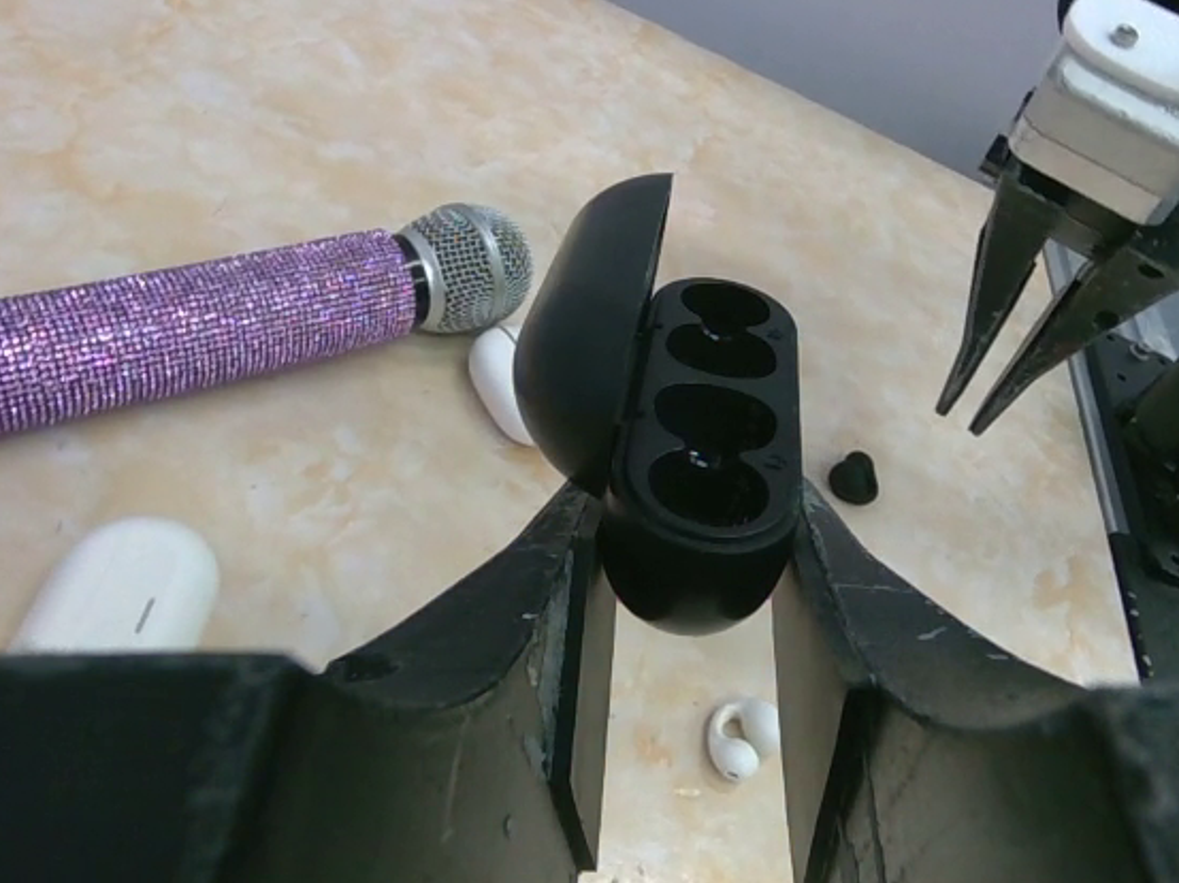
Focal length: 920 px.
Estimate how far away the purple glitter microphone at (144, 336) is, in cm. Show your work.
Actual size ≈ 3.8 cm
Edges: (133, 275), (157, 399)
Apparent size = √((157 − 133)² + (399 − 275)²) = 126 px
Distance = focal length × actual size / apparent size = 920 × 3.8 / 126 = 27.7 cm
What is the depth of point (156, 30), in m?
0.433
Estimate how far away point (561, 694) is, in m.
0.102
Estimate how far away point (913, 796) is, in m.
0.067
